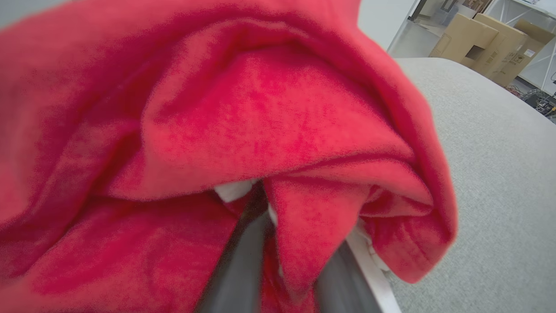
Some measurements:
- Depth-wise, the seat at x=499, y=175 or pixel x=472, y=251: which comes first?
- Pixel x=472, y=251.
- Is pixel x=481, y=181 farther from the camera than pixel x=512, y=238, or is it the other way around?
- Pixel x=481, y=181.
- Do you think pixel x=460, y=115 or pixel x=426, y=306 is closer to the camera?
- Pixel x=426, y=306.
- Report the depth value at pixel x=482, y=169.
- 10.5 in.
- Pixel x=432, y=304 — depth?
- 5.6 in.
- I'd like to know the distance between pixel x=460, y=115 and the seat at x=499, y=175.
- 4.7 in.
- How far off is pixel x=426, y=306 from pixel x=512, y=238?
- 5.5 in.
